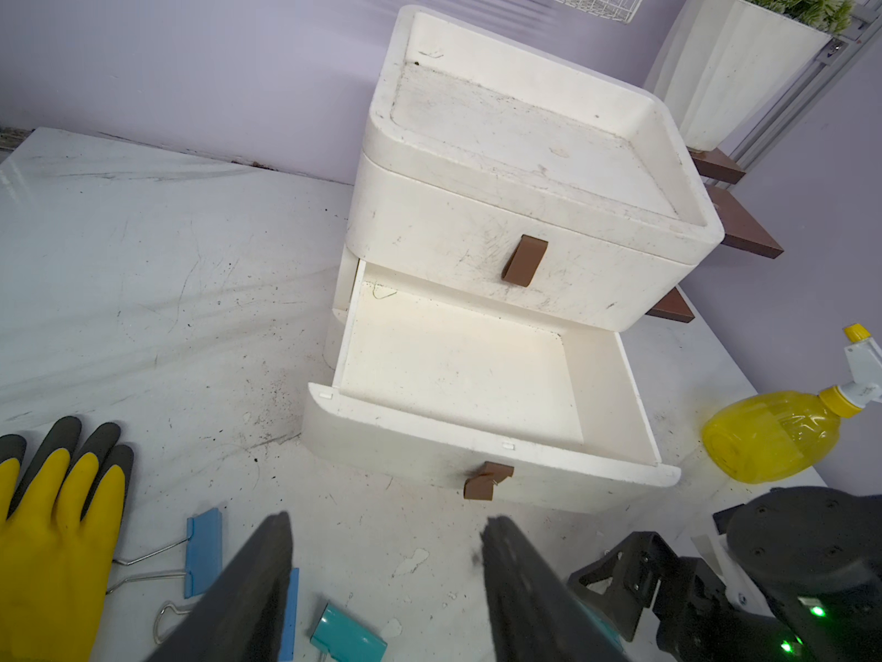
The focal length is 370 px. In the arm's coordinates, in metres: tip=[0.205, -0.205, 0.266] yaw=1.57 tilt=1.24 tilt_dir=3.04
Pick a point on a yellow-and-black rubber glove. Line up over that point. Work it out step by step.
Yellow-and-black rubber glove: at (27, 545)
Going straight down, the gripper lands at: (298, 641)
Offset right in the picture: about -0.189 m
Offset up in the picture: about 0.040 m
Picture right, in the arm's axes = (cos(yaw), sin(yaw)) = (cos(1.57), sin(1.57)) = (0.001, 1.000)
Picture up, in the arm's axes = (-sin(yaw), cos(yaw)) = (-1.000, 0.001)
Move = offset right * picture right + offset up * picture up = -0.189 * (0.001, 1.000) + 0.040 * (-1.000, 0.001) = (-0.040, -0.189) m
Target = tip + move = (0.205, -0.205) + (-0.040, -0.189) = (0.165, -0.394) m
Distance to move = sqrt((-0.040)^2 + (-0.189)^2) = 0.193 m
Already lined up (within 0.02 m)? 0.193 >= 0.02, so no
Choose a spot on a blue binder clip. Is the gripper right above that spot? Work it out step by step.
Blue binder clip: at (203, 550)
Going straight down, the gripper lands at: (298, 641)
Offset right in the picture: about -0.081 m
Offset up in the picture: about 0.048 m
Picture right, in the arm's axes = (cos(yaw), sin(yaw)) = (cos(1.57), sin(1.57)) = (0.001, 1.000)
Picture up, in the arm's axes = (-sin(yaw), cos(yaw)) = (-1.000, 0.001)
Move = offset right * picture right + offset up * picture up = -0.081 * (0.001, 1.000) + 0.048 * (-1.000, 0.001) = (-0.048, -0.081) m
Target = tip + move = (0.205, -0.205) + (-0.048, -0.081) = (0.157, -0.286) m
Distance to move = sqrt((-0.048)^2 + (-0.081)^2) = 0.094 m
Lined up (within 0.02 m)? 0.094 >= 0.02, so no
